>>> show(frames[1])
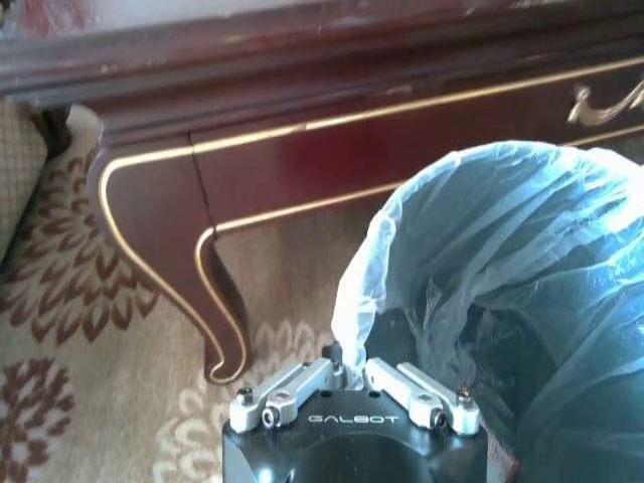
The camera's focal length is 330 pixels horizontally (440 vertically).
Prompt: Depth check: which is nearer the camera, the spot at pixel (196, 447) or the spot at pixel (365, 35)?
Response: The spot at pixel (365, 35).

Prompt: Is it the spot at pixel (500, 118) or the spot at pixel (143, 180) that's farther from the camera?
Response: The spot at pixel (500, 118).

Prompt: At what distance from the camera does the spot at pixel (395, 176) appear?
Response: 19.1 inches.

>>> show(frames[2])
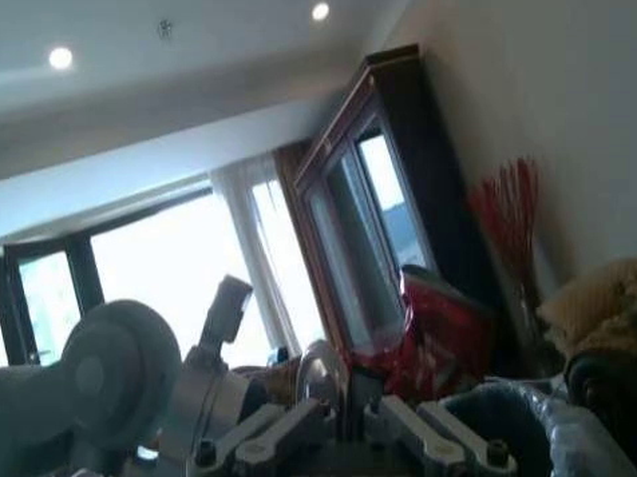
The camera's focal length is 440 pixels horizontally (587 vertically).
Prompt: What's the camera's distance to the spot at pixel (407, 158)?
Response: 106.1 inches.

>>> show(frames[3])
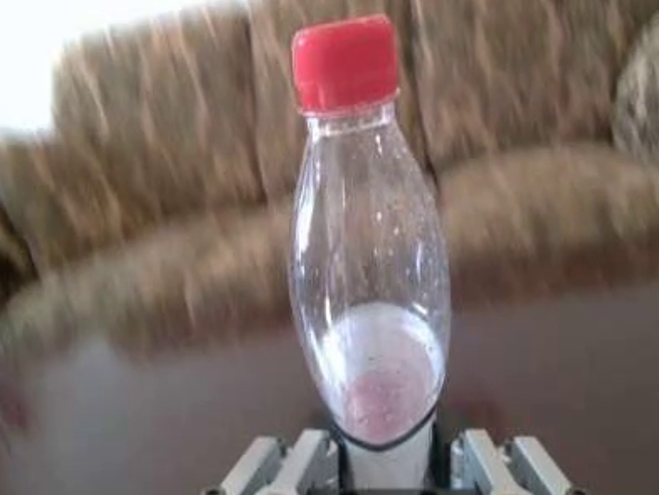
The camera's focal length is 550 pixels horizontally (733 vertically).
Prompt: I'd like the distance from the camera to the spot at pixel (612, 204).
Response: 41.6 inches.

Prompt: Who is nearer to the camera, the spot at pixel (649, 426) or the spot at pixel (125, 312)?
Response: The spot at pixel (649, 426).

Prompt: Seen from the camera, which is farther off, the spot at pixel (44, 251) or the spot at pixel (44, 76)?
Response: The spot at pixel (44, 76).

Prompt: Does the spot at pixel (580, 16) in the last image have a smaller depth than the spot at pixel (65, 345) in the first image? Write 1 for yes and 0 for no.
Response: 0

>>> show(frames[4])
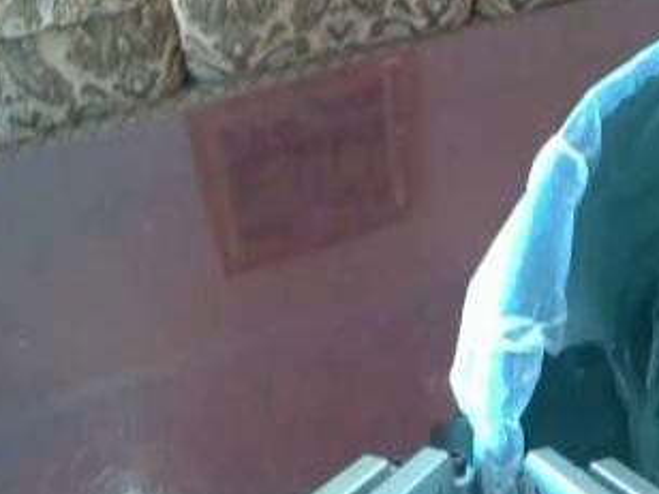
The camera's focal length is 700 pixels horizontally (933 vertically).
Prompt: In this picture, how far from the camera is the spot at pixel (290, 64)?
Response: 49.9 inches.

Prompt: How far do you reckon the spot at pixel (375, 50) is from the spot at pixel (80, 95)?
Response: 19.9 inches.

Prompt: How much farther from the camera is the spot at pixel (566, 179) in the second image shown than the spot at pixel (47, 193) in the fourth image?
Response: 54.5 inches.

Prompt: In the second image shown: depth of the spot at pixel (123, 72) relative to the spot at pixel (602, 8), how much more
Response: 28.5 inches.

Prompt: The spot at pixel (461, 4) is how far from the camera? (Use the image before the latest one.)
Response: 62.8 inches.

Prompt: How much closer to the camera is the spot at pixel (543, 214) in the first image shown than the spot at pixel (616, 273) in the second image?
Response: 60.2 inches.

